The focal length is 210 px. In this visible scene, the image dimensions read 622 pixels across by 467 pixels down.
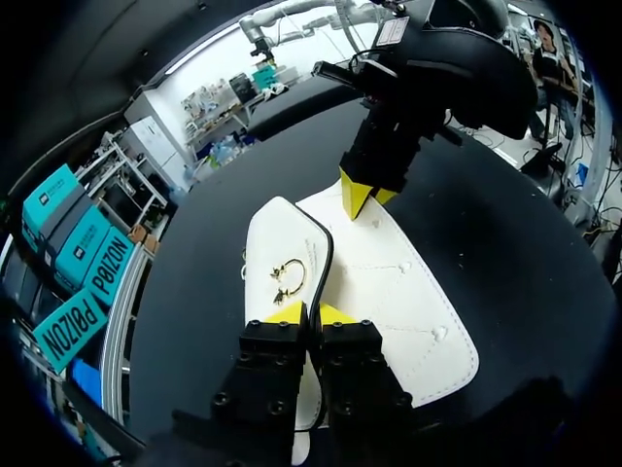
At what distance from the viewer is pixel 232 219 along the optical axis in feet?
1.129

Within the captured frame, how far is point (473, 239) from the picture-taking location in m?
0.140

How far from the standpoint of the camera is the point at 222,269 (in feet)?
0.876

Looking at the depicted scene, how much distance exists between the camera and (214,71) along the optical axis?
3086 mm

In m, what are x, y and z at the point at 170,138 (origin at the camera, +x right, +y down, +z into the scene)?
(-3.096, -2.062, 3.436)

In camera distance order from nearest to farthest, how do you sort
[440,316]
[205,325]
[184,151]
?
[440,316]
[205,325]
[184,151]

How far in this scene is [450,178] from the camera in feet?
0.633

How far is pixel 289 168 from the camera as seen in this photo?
1.220 ft

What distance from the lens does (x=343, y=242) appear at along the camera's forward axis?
0.539 ft

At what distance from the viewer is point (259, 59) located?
3.113 meters

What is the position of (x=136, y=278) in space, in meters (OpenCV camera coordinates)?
(-0.743, 0.200, 0.628)

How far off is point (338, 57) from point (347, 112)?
4.466 meters

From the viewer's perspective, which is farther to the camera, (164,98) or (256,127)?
(164,98)

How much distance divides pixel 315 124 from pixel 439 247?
460mm

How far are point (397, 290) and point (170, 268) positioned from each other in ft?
1.362

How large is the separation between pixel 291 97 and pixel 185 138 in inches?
165.62

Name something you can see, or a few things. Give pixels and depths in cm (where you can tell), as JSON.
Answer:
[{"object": "gold clasp", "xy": [288, 276]}, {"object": "bag", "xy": [388, 282], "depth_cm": 12.8}]

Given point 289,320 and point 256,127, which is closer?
point 289,320
